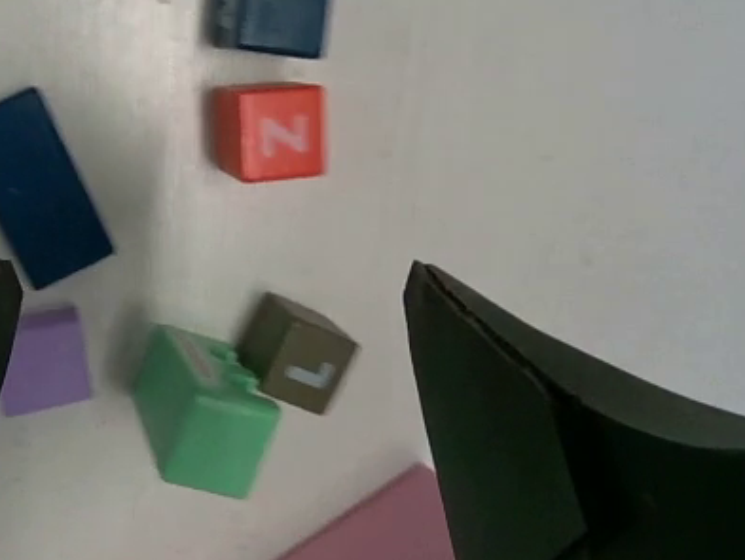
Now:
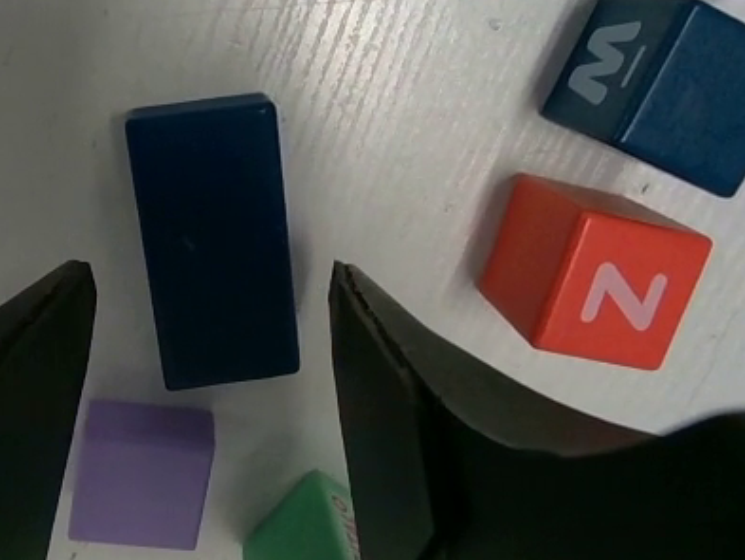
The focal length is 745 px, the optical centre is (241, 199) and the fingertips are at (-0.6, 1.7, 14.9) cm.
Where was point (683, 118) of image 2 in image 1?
[272, 21]
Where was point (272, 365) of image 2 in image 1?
[95, 251]
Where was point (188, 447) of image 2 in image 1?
[63, 330]
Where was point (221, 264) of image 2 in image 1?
[39, 196]
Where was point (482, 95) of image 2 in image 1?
[172, 45]
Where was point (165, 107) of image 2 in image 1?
out of view
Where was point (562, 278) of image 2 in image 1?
[243, 137]
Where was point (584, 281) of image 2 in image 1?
[257, 134]
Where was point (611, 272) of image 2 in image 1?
[269, 123]
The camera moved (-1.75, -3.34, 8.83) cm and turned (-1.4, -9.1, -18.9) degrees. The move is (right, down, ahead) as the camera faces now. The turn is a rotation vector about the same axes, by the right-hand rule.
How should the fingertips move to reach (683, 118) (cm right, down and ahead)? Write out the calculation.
Match in image 1: (272, 21)
Lens distortion: small
With the camera's turn undone = (272, 21) rotated by (1.4, 9.1, 18.9) degrees = (452, 37)
Disparity in x = 452 - 683 = -231 px
Pixels from centre = 452 - 241 = 211 px
Depth = (focal length * move right - pixels from centre * move ahead) / disparity = (745 * (-1.75) - 211 * 8.83) / (-231) = (-1303.75 - 1863.13) / (-231) = -3166.88 / (-231) = 13.7 cm
Right of the camera = (x - centre x) * depth / focal length = (683 - 241) * 13.7 / 745 = 8.1 cm
Down from the camera = (y - centre y) * depth / focal length = (118 - 199) * 13.7 / 745 = -1.5 cm
From the fingertips = (right, down, depth) - fingertips = (8.1, -1.5, 13.7) - (-0.6, 1.7, 14.9) = (8.7, -3.2, -1.2) cm
Between the fingers? no
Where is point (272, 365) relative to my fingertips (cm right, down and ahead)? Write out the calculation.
Match in image 1: (95, 251)
Lens distortion: small
With the camera's turn undone = (95, 251) rotated by (1.4, 9.1, 18.9) degrees = (207, 202)
Disparity in y = 202 - 365 = -163 px
Pixels from centre = 202 - 199 = 3 px
Depth = (focal length * move down - pixels from centre * move ahead) / disparity = (745 * (-3.34) - 3 * 8.83) / (-163) = (-2488.3 - 26.49) / (-163) = -2514.79 / (-163) = 15.4 cm
Right of the camera = (x - centre x) * depth / focal length = (272 - 241) * 15.4 / 745 = 0.6 cm
Down from the camera = (y - centre y) * depth / focal length = (365 - 199) * 15.4 / 745 = 3.4 cm
From the fingertips = (right, down, depth) - fingertips = (0.6, 3.4, 15.4) - (-0.6, 1.7, 14.9) = (1.2, 1.7, 0.5) cm
Between the fingers? maybe
